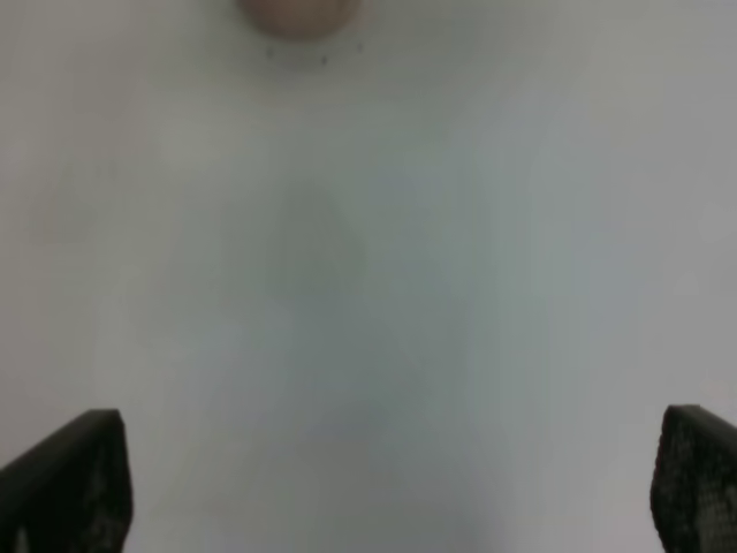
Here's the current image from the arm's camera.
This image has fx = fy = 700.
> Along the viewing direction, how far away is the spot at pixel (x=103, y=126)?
The estimated depth of the spot at pixel (x=103, y=126) from the camera is 35.0 centimetres.
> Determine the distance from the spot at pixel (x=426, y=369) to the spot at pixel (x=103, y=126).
Taking depth into account, the spot at pixel (x=426, y=369) and the spot at pixel (x=103, y=126) are 19.8 centimetres apart.
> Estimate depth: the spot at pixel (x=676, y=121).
The estimated depth of the spot at pixel (x=676, y=121) from the camera is 33.3 centimetres.
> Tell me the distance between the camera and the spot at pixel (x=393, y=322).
From where the picture was taken, the spot at pixel (x=393, y=322) is about 32.2 centimetres away.
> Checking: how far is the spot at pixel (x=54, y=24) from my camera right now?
From the viewpoint of this photo, the spot at pixel (x=54, y=24) is 36.3 centimetres away.
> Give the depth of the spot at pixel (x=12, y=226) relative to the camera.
The camera is separated from the spot at pixel (x=12, y=226) by 34.2 centimetres.
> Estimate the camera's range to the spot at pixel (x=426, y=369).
The camera sees the spot at pixel (x=426, y=369) at a depth of 31.7 centimetres.
